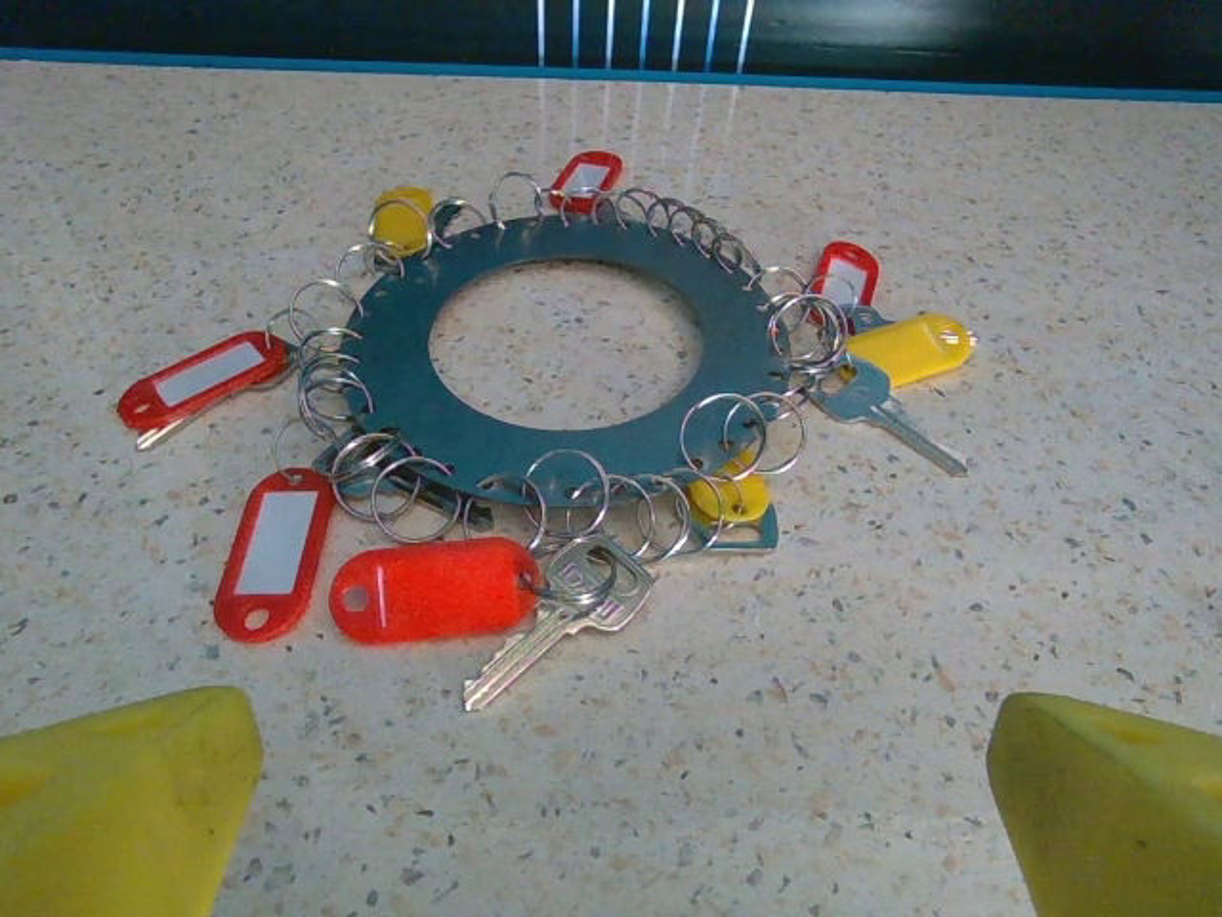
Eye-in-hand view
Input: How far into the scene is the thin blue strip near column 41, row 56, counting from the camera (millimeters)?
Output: It's about 370 millimeters away.
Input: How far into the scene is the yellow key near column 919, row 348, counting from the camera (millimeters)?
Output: It's about 243 millimeters away.
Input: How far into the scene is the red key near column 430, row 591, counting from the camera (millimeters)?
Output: It's about 173 millimeters away.
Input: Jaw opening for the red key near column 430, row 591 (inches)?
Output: 0.9 inches
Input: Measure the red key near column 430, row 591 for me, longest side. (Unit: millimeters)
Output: Looks like 49 millimeters.
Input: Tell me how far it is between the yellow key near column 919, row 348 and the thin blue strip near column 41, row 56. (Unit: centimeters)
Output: About 44.0 centimeters, straight-line.
